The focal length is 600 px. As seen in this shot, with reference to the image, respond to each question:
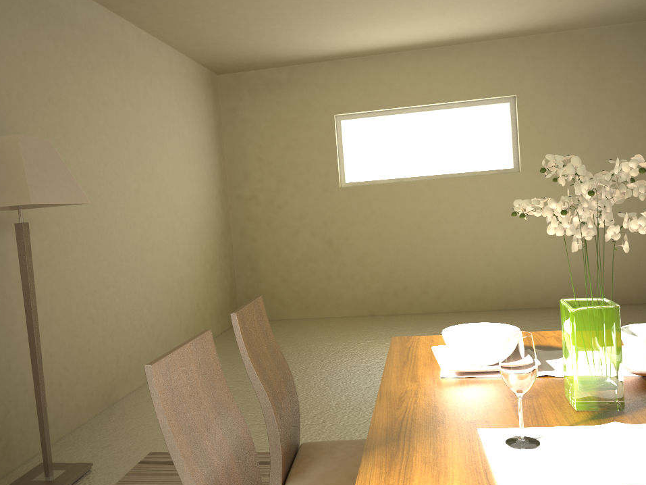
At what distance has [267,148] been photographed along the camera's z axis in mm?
7121

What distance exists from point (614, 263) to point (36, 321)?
5.82 meters

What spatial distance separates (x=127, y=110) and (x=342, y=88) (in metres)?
2.83

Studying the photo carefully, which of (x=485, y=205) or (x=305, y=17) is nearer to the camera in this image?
(x=305, y=17)

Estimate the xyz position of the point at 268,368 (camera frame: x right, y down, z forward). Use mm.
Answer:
(-179, 411, 1949)

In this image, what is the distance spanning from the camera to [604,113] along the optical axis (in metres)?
6.47

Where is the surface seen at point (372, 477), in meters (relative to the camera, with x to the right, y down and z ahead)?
(0.10, 0.45, 1.16)

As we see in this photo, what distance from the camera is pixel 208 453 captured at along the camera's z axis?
1350 millimetres

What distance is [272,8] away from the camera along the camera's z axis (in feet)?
16.3

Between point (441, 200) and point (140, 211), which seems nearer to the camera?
point (140, 211)

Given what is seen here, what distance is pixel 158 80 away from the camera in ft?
18.0

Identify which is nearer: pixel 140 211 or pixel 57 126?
pixel 57 126

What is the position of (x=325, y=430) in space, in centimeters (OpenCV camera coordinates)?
(1, 112, 355)

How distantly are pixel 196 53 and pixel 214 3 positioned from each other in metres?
1.45

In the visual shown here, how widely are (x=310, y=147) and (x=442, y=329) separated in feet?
8.51

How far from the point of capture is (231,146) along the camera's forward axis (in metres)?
7.20

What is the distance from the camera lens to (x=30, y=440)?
3.45m

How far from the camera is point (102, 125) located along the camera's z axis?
4480 millimetres

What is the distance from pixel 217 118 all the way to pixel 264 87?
68 cm

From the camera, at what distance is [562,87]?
257 inches

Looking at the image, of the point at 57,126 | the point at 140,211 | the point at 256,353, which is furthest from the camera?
the point at 140,211

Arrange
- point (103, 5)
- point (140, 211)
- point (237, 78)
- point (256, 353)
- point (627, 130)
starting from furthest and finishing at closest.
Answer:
point (237, 78) > point (627, 130) > point (140, 211) > point (103, 5) > point (256, 353)

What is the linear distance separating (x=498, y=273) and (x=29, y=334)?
510 cm
